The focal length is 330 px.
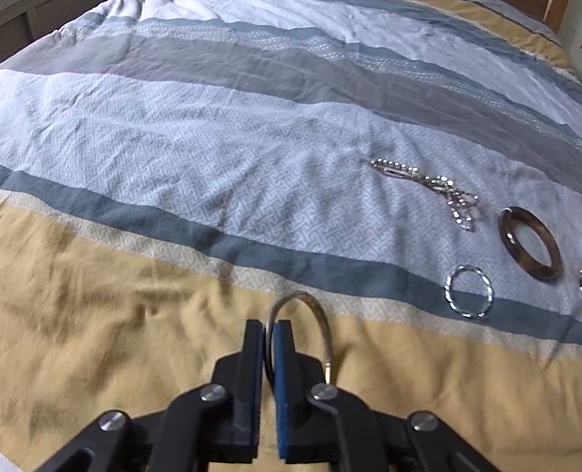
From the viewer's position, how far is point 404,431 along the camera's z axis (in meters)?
0.066

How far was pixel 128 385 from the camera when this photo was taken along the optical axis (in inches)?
5.67

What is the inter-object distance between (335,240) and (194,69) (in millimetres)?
285

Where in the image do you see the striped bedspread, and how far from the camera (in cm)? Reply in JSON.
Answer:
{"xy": [114, 152], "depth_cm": 24.2}

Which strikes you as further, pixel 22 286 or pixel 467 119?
pixel 467 119

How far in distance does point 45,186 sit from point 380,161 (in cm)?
28.6

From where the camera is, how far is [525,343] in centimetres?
17.8

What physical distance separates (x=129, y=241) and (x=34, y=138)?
7.60 inches

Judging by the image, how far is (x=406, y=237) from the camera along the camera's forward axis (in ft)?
0.722

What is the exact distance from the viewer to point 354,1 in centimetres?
70.6

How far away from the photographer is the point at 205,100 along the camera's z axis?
0.302 metres

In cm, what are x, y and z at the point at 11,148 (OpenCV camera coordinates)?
(-28.4, -9.4, 23.3)

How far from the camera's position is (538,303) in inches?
7.74

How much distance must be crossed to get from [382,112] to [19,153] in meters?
0.379

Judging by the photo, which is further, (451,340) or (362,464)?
(451,340)

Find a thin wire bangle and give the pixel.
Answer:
(316, 311)

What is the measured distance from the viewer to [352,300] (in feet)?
0.621

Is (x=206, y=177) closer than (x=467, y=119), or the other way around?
(x=206, y=177)

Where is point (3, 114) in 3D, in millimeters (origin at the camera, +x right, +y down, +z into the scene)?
(-355, -158, 265)
